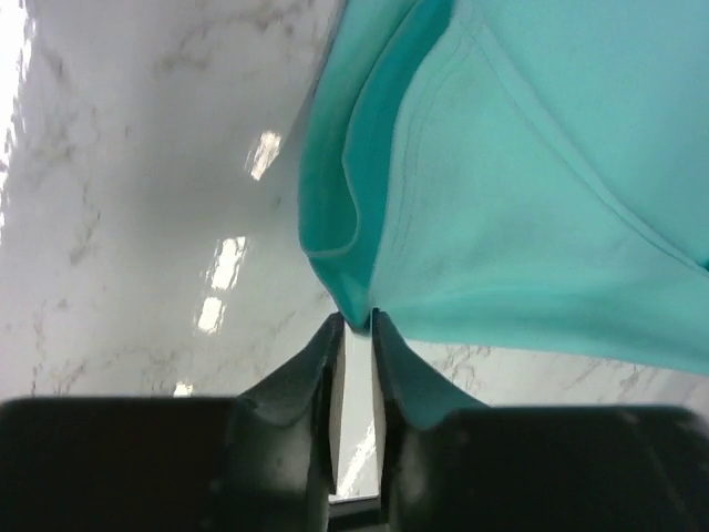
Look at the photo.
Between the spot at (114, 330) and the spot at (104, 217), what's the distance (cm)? 4.6 centimeters.
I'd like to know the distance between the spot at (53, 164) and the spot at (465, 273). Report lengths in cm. 18.4 centimeters.
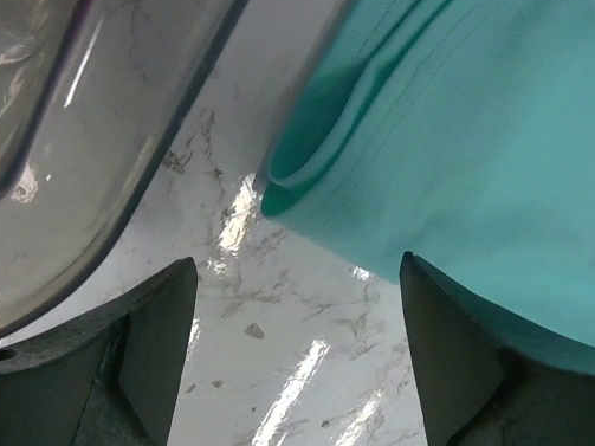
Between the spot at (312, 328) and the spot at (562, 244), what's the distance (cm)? 11.8 centimeters.
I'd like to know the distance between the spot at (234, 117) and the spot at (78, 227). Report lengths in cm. 6.4 centimeters.
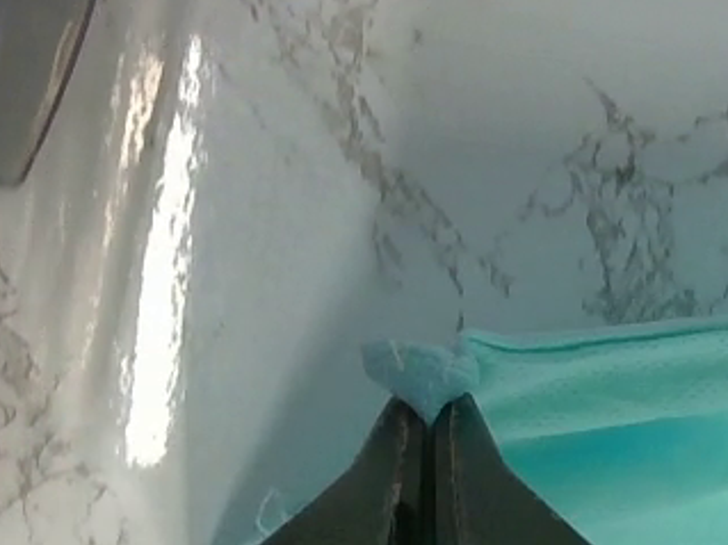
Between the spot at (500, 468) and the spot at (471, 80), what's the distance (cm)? 12.0 centimeters.
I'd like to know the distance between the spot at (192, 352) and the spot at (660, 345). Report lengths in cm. 11.5 centimeters.
